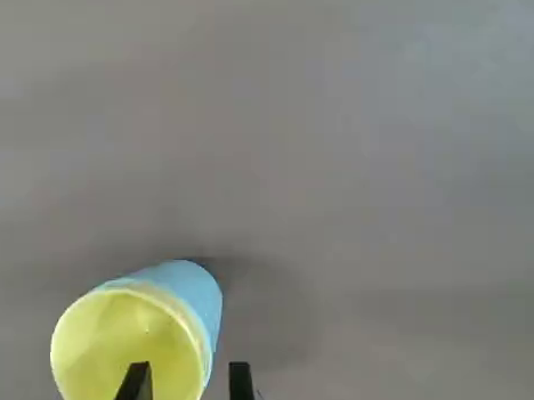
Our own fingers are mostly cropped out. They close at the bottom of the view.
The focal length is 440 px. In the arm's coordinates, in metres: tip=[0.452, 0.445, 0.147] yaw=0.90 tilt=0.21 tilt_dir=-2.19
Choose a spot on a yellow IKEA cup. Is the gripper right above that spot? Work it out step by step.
Yellow IKEA cup: pixel (152, 332)
Going straight down, the gripper lands at: (249, 281)
Gap right in the image ≈ -0.040 m
Gap up in the image ≈ -0.010 m
Image right, in the arm's axes = (cos(yaw), sin(yaw)) = (cos(0.90), sin(0.90)) = (0.622, 0.783)
Image up, in the arm's axes = (-sin(yaw), cos(yaw)) = (-0.783, 0.622)
Move = gap right × image right + gap up × image up = -0.040 × (0.622, 0.783) + (-0.010) × (-0.783, 0.622) = (-0.017, -0.038) m
Goal = tip + move = (0.452, 0.445) + (-0.017, -0.038) = (0.435, 0.407) m
Length of the move = √((-0.017)² + (-0.038)²) = 0.042 m
Lined up (within 0.02 m)? 0.042 ≥ 0.02, so no
